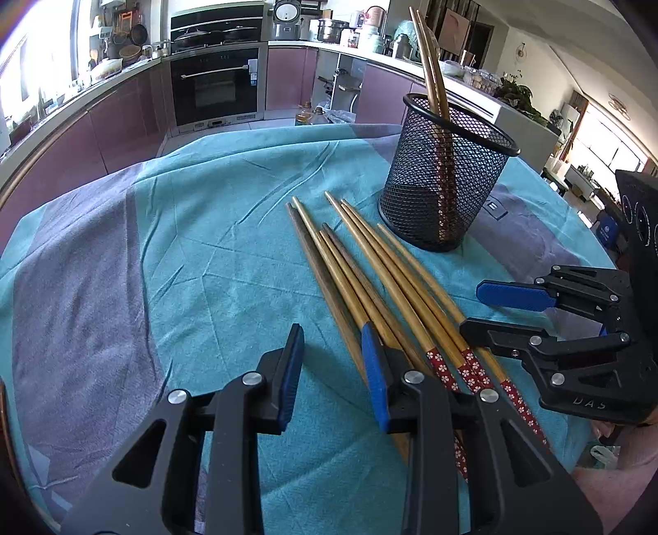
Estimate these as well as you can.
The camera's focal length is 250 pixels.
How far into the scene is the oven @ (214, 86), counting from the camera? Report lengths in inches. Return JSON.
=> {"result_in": 64.2}
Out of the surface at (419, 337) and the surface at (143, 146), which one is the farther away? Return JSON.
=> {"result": "surface at (143, 146)"}
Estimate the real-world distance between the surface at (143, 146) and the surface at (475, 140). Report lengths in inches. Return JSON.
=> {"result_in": 70.5}
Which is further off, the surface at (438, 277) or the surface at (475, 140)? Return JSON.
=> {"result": "surface at (438, 277)"}
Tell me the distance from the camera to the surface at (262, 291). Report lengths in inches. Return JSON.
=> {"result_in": 5.6}
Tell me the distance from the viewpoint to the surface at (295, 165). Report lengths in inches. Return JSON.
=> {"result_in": 8.9}
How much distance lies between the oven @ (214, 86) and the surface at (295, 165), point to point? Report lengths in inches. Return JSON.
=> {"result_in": 89.4}
